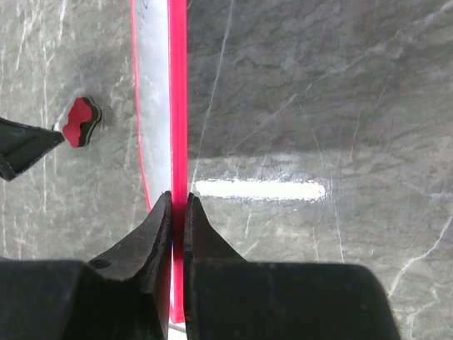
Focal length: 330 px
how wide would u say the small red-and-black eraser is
40 millimeters
